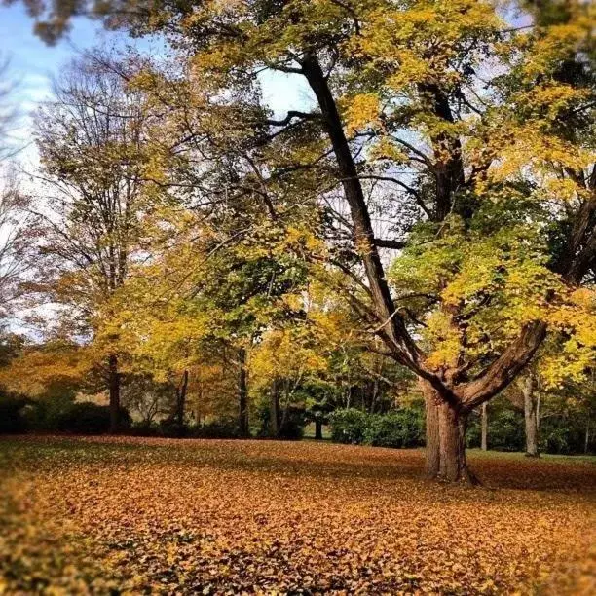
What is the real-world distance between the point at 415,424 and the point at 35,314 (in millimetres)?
17425

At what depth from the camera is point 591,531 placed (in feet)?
26.6

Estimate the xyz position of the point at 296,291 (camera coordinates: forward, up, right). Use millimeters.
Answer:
(11602, 119, -27)

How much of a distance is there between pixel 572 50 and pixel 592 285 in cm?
704

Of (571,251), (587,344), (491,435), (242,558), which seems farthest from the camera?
(491,435)

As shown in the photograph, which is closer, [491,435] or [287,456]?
[287,456]

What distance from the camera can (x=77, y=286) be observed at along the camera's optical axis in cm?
1970

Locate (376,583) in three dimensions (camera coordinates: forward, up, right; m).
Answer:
(5.28, -2.44, 0.67)

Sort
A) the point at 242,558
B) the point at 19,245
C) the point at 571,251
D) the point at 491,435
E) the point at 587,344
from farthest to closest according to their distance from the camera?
the point at 491,435
the point at 19,245
the point at 571,251
the point at 587,344
the point at 242,558

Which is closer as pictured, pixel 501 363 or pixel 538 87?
pixel 538 87

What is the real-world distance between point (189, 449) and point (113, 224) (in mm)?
8122

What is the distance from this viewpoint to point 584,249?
34.8 feet

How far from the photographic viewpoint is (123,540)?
5.56m

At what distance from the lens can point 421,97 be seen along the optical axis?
1008 cm

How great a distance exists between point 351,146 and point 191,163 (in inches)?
157

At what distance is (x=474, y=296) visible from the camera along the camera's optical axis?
1052 cm

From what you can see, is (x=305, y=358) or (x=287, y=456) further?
(x=287, y=456)

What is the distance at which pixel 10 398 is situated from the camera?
1983cm

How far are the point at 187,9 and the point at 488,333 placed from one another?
6981 mm

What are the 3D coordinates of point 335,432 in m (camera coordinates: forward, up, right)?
(29.30, -6.40, 1.78)

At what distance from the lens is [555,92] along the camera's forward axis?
938 cm

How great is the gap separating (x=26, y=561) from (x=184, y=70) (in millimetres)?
9175

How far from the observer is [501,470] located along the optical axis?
1816cm
